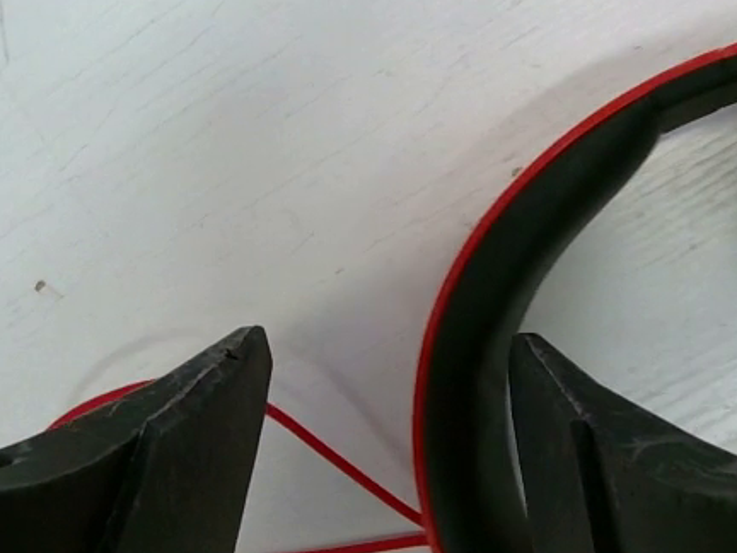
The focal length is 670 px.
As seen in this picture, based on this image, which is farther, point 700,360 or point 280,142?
point 280,142

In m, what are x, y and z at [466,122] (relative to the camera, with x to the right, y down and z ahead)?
(0.027, -0.042, 0.182)

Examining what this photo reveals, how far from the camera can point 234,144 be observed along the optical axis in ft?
0.655

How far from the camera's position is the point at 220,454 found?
0.119 m

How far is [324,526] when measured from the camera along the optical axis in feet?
0.645

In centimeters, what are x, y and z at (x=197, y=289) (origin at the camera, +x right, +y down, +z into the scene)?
(-5.1, 0.4, 20.4)

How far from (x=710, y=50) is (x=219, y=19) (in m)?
0.137

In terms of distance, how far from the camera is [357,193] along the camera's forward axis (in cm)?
19.1

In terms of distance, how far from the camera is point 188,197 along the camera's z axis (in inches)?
8.03

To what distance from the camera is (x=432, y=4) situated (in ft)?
0.602

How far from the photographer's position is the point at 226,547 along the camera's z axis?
0.405ft

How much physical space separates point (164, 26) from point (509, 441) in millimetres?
157

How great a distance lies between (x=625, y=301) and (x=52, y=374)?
0.176 m

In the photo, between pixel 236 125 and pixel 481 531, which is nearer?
pixel 481 531

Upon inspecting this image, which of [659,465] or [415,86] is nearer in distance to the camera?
[659,465]

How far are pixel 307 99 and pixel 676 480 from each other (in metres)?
0.156

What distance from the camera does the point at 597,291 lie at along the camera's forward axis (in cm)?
17.5

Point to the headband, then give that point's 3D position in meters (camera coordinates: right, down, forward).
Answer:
(466, 367), at (0.025, 0.023, 0.171)
